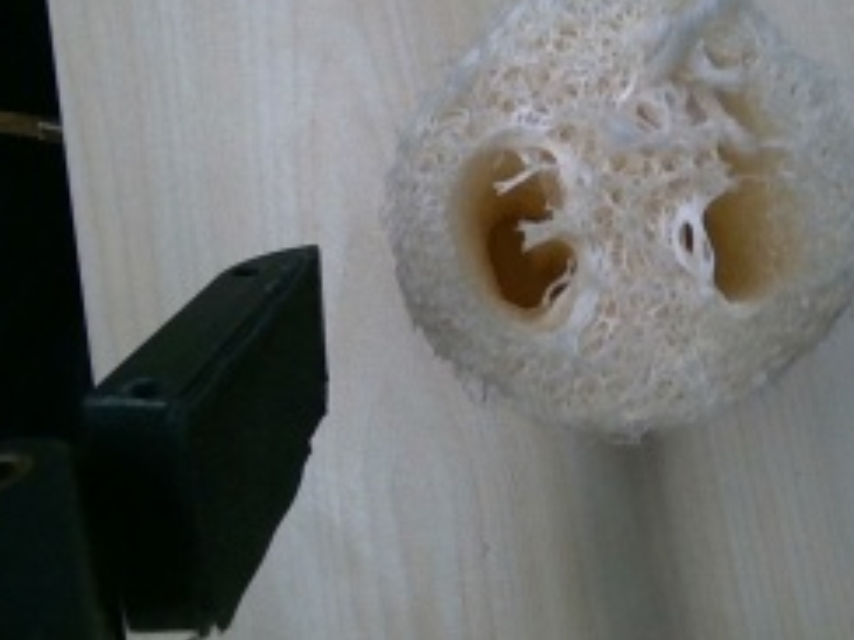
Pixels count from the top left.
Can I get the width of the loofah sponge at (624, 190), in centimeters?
6.2 cm

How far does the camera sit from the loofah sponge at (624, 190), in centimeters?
9.8 cm

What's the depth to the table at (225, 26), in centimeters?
18.7 cm

